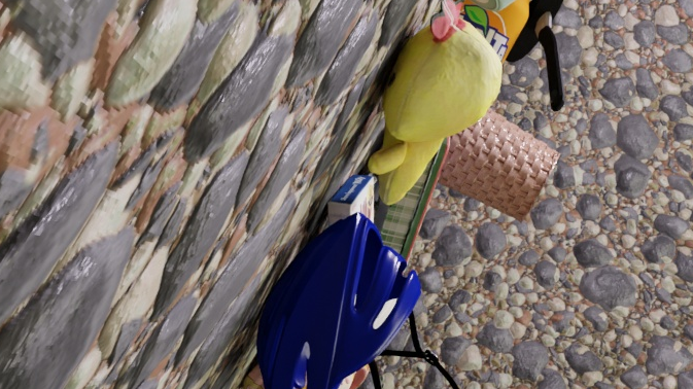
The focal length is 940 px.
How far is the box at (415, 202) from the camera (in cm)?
110.6
